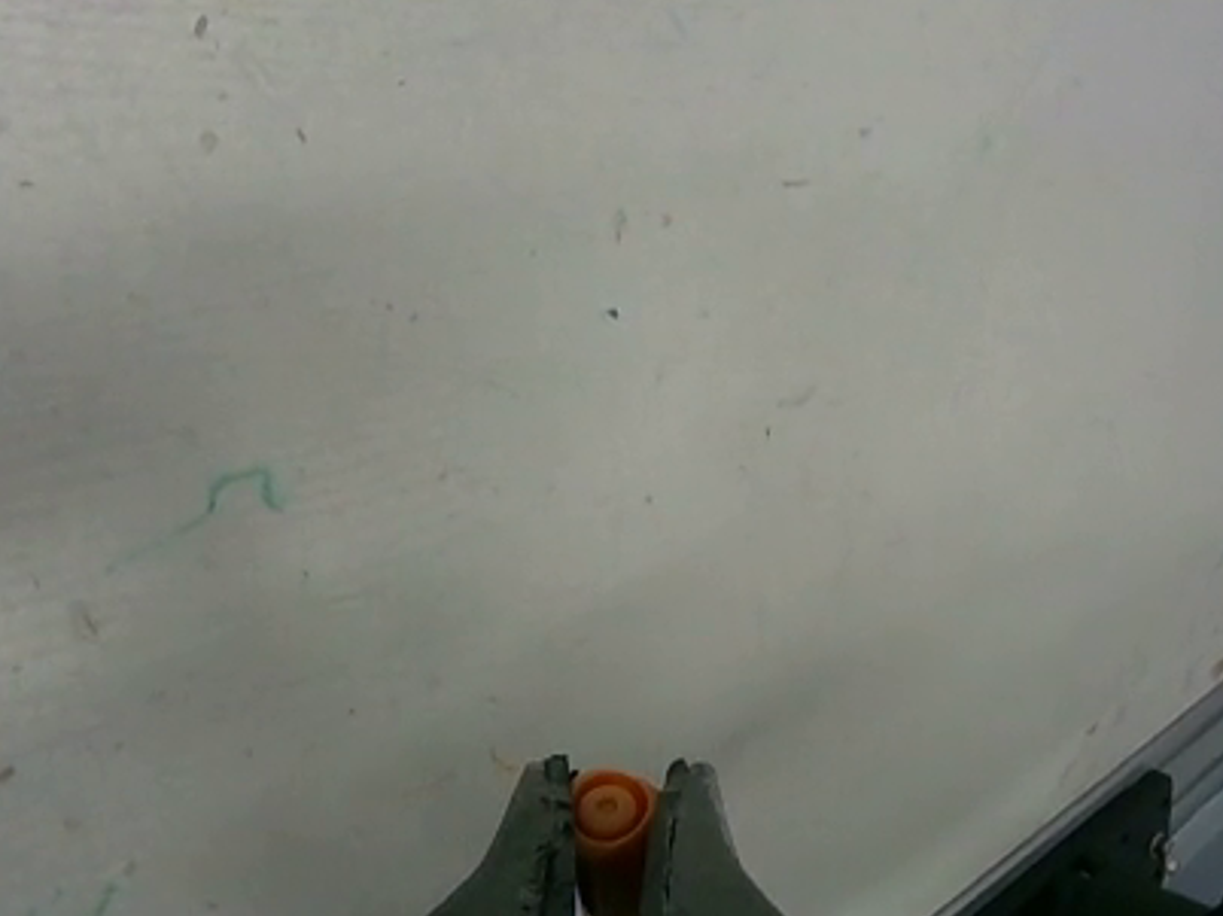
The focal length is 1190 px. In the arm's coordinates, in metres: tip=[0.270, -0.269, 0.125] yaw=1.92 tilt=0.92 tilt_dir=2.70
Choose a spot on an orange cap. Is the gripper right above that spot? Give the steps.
Orange cap: pixel (613, 804)
Going straight down, the gripper lands at: (249, 588)
Error right in the picture ≈ -0.018 m, after correcting for the viewing angle (in raw pixels, the point is right of the landing spot)
Error up in the picture ≈ 0.007 m, after correcting for the viewing angle (in raw pixels, the point is below the landing spot)
Picture right, in the arm's axes = (cos(yaw), sin(yaw)) = (cos(1.92), sin(1.92)) = (-0.342, 0.940)
Picture up, in the arm's axes = (-sin(yaw), cos(yaw)) = (-0.940, -0.342)
Move = error right × picture right + error up × picture up = -0.018 × (-0.342, 0.940) + 0.007 × (-0.940, -0.342) = (0.000, -0.019) m
New position = tip + move = (0.270, -0.269) + (0.000, -0.019) = (0.270, -0.288) m
Distance to move = √(0.000² + (-0.019)²) = 0.019 m
Lined up (within 0.02 m)? 0.019 < 0.02, so yes
